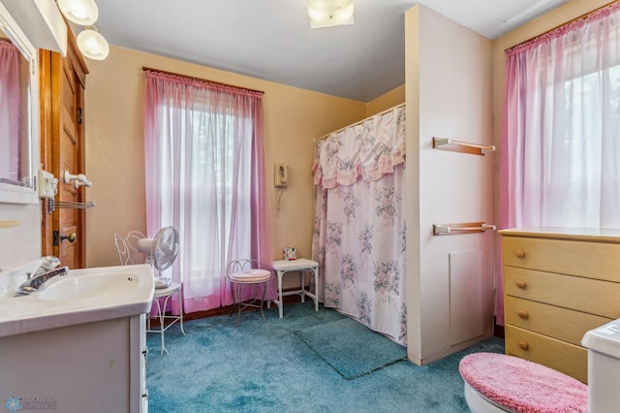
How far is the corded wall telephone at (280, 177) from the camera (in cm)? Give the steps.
Edge pixels: (281, 163), (281, 188)
Real size parallel to the image plane ≈ 28.7 cm
Size in the image = 188 - 163 = 25 px
Focal length ≈ 270 px
Distance = focal length × real size / size in the image = 270 × 28.7 / 25 = 310.0 cm
